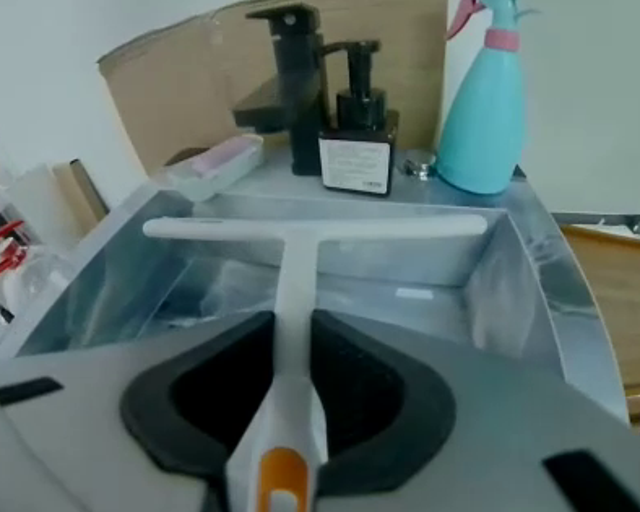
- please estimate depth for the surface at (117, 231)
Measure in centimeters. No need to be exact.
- approx. 23 centimeters
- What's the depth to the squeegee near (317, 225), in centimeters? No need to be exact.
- approx. 14 centimeters
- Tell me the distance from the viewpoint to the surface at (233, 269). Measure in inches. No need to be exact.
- approx. 14 inches
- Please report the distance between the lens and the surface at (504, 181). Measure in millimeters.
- approx. 208 millimeters
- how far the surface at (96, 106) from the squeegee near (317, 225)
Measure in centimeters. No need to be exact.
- approx. 63 centimeters
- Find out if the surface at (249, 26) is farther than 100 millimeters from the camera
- yes
